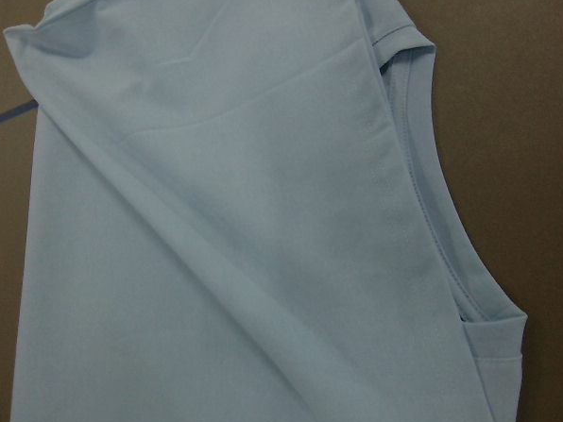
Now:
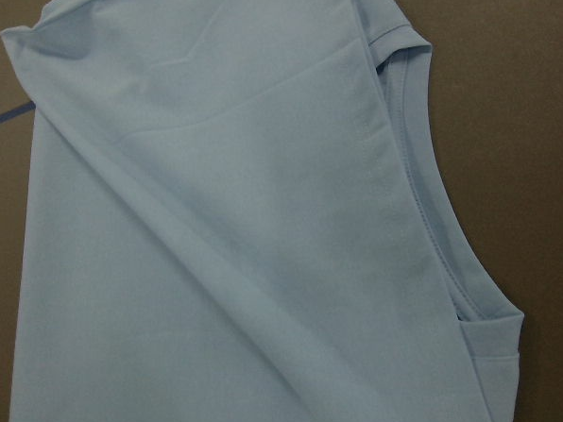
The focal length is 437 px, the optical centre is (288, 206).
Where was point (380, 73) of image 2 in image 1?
[383, 73]
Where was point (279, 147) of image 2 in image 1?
[281, 147]
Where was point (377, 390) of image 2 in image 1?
[379, 390]
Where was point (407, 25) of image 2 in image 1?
[411, 26]
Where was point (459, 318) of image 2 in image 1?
[462, 319]
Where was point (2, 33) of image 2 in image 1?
[5, 32]
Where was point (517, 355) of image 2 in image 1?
[520, 356]
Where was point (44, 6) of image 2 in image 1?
[47, 5]
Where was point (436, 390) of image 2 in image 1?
[439, 391]
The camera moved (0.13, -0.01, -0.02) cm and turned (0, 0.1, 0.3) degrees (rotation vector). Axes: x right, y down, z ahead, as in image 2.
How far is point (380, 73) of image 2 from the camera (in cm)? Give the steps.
In image 1: (383, 73)
Lens distortion: small
Corrected for the turn = (383, 73) rotated by (0, -0.1, -0.3) degrees = (382, 73)
Parallax in x = 382 - 380 = 2 px, too small to triangulate
Estimated depth ≈ 27.5 cm
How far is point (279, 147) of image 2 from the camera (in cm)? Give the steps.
In image 1: (281, 147)
Lens distortion: small
Corrected for the turn = (281, 147) rotated by (0, -0.1, -0.3) degrees = (280, 147)
Parallax in x = 280 - 279 = 1 px, too small to triangulate
Estimated depth ≈ 29.2 cm
